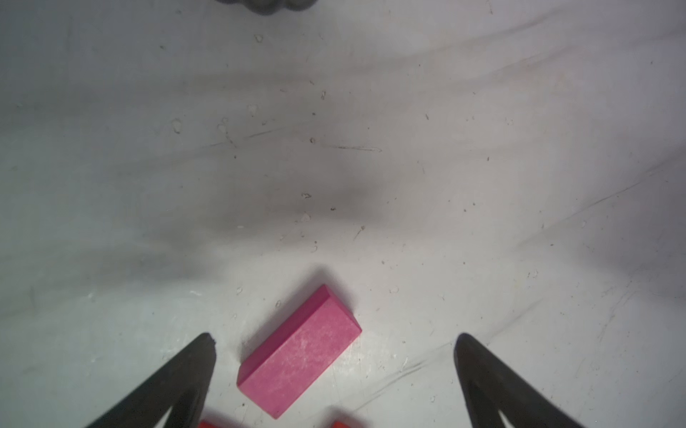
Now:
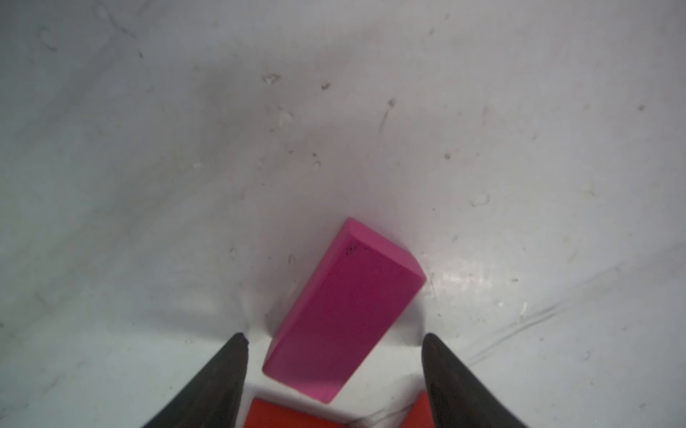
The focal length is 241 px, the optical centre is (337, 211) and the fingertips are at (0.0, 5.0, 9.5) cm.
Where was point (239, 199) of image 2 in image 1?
[258, 255]
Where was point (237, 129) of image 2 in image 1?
[275, 214]
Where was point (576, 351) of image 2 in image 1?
[428, 395]
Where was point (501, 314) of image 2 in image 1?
[393, 363]
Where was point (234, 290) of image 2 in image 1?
[227, 319]
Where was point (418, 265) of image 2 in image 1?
[356, 322]
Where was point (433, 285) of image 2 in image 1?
[360, 337]
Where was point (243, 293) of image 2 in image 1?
[233, 322]
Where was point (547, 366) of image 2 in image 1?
[412, 405]
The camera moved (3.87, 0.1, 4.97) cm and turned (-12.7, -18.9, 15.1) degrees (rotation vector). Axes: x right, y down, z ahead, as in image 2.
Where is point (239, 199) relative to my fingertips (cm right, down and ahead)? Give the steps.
Match in image 1: (258, 255)
Lens distortion: small
Corrected for the turn = (258, 255) rotated by (12.7, 18.9, -15.1) degrees = (347, 208)
Disparity in x = 347 - 239 = 108 px
Pixels from centre = 347 - 337 = 10 px
Depth = (focal length · move right - pixels from centre · move ahead) / disparity = (241 · 3.87 - 10 · 4.97) / 108 = (932.67 - 49.7) / 108 = 882.97 / 108 = 8.2 cm
Right of the camera = (x - centre x) · depth / focal length = (239 - 337) · 8.2 / 241 = -3.3 cm
Down from the camera = (y - centre y) · depth / focal length = (199 - 211) · 8.2 / 241 = -0.4 cm
From the fingertips = (right, down, depth) - fingertips = (-3.3, -0.4, 8.2) - (0.0, 5.0, 9.5) = (-3.3, -5.4, -1.3) cm
Would the fingertips close on that exact spot? no
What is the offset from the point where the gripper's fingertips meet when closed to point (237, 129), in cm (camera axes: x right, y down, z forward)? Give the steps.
Match in image 1: (275, 214)
Lens distortion: small
Corrected for the turn = (275, 214) rotated by (12.7, 18.9, -15.1) degrees = (351, 166)
Disparity in x = 351 - 237 = 114 px
Pixels from centre = 351 - 337 = 14 px
Depth = (focal length · move right - pixels from centre · move ahead) / disparity = (241 · 3.87 - 14 · 4.97) / 114 = (932.67 - 69.58) / 114 = 863.09 / 114 = 7.6 cm
Right of the camera ≈ -3.1 cm
Down from the camera ≈ -2.4 cm
From the fingertips = (right, down, depth) - fingertips = (-3.1, -2.4, 7.6) - (0.0, 5.0, 9.5) = (-3.1, -7.4, -1.9) cm
Would the fingertips close on that exact spot? no
